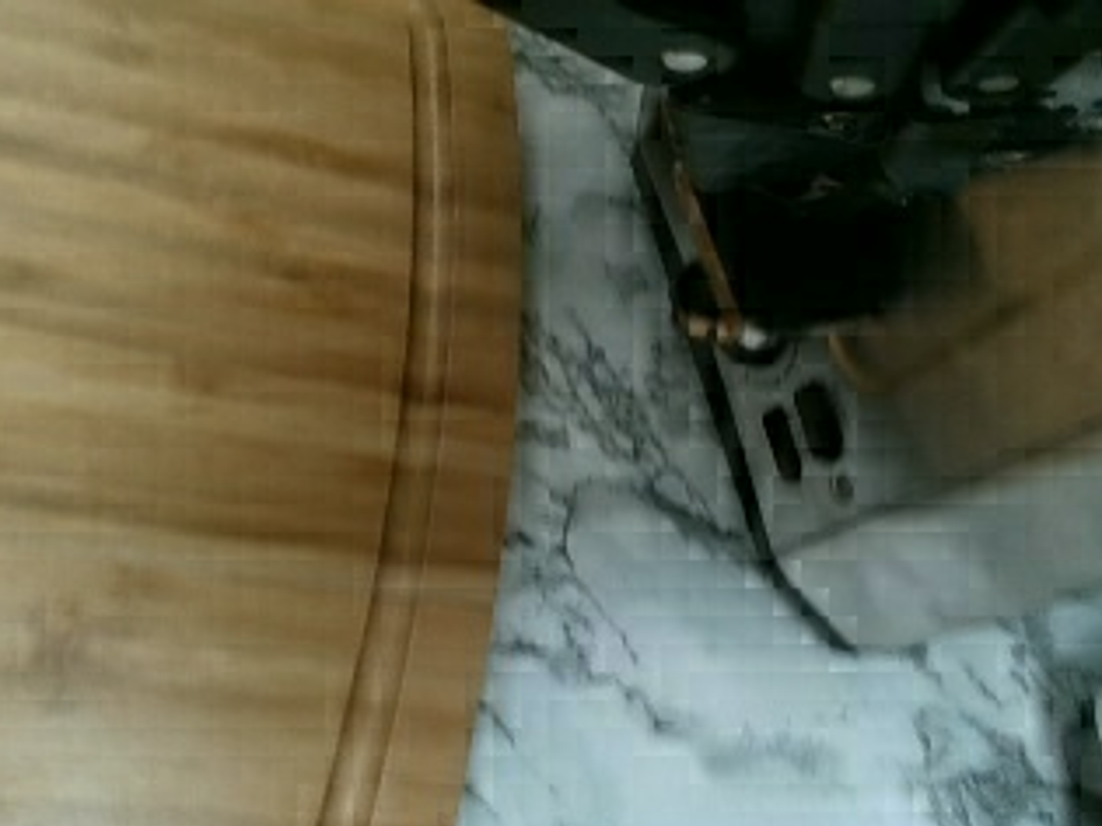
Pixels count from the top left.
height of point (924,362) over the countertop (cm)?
9.7
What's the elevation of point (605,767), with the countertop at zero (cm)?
0.0
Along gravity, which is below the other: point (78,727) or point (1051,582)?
point (78,727)
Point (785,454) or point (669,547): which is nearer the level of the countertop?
point (669,547)
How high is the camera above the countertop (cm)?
24.3
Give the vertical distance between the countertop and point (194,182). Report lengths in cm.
1.9
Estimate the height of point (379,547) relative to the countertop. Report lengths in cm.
1.8
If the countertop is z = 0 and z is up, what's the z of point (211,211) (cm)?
1.9
